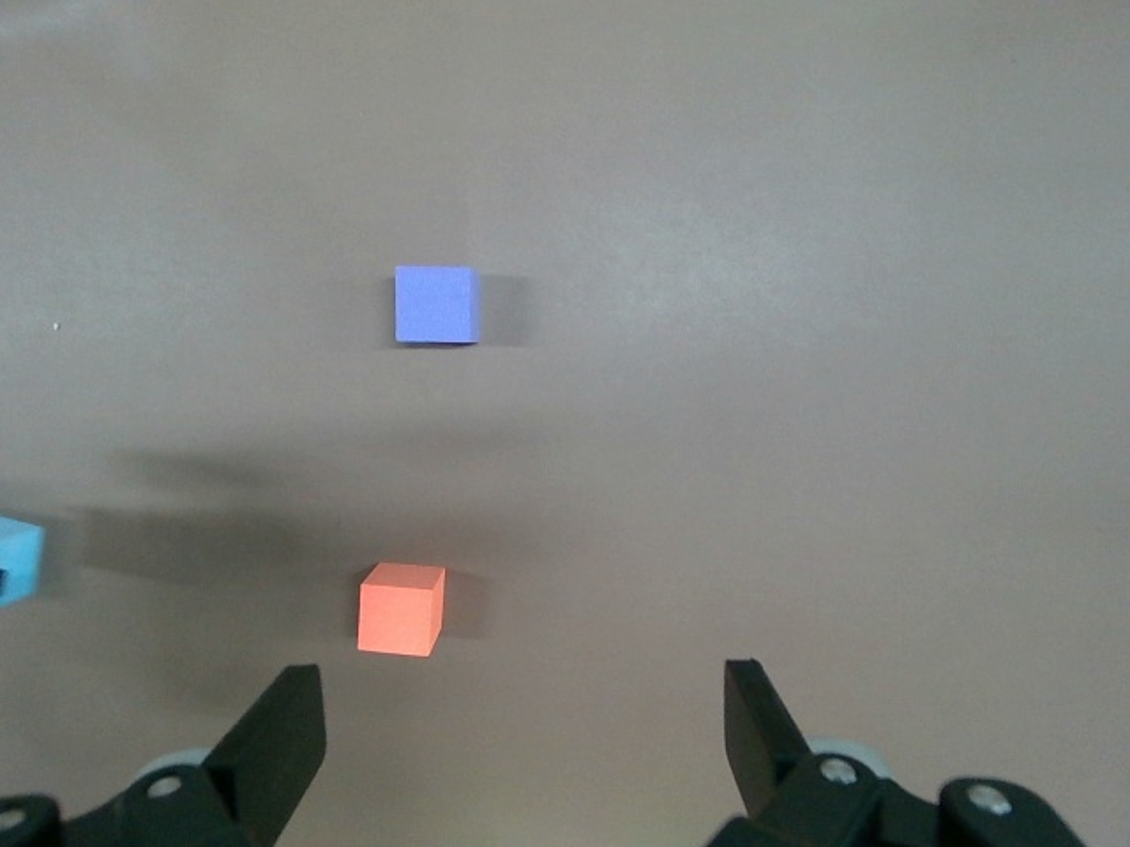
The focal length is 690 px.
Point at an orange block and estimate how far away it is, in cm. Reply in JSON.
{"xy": [401, 595], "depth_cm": 57.4}
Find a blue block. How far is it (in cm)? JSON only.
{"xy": [436, 299], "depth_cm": 53.7}
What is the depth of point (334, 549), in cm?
62.8
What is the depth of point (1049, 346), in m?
0.599
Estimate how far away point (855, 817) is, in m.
0.094
